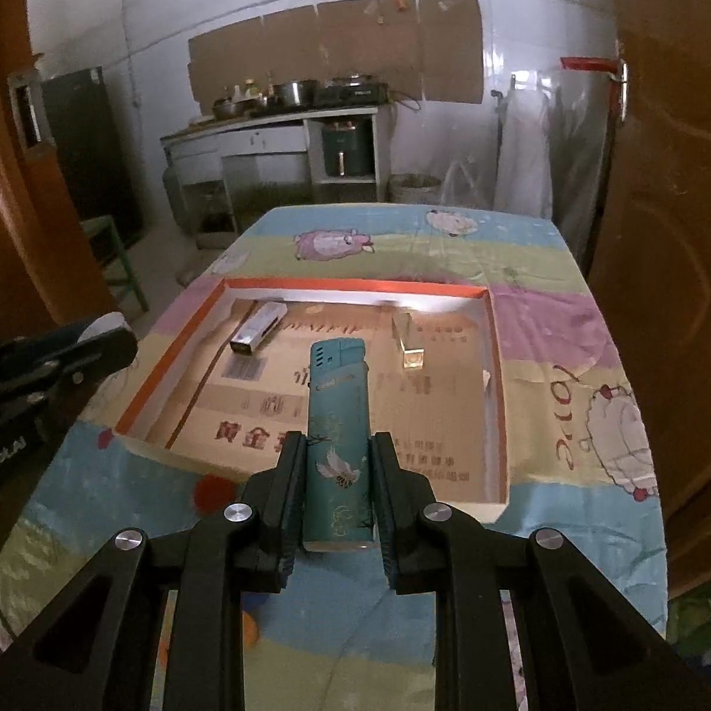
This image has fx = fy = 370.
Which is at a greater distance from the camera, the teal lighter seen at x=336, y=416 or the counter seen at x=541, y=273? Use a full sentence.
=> Of the teal lighter seen at x=336, y=416 and the counter seen at x=541, y=273, the more distant from the viewpoint is the counter.
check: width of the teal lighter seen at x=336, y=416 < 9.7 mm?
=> No
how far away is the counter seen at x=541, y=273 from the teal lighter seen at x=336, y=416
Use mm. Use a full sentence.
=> distance from the teal lighter seen at x=336, y=416 to the counter seen at x=541, y=273 is roughly 419 mm
